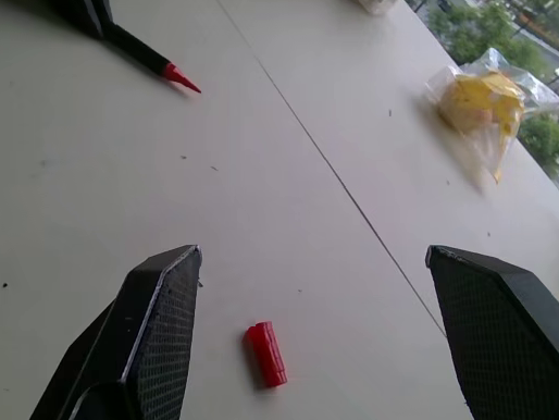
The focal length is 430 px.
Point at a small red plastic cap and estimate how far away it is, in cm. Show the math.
Pixel: (261, 334)
Endpoints: (257, 324), (276, 385)
Size in the image = √((276 − 257)² + (385 − 324)²) = 64 px
Real size ≈ 3.0 cm
Distance from the camera = focal length × real size / size in the image = 430 × 3.0 / 64 = 20.2 cm
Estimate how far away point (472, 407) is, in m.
0.080
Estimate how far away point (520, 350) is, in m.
0.066
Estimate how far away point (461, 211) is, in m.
0.405
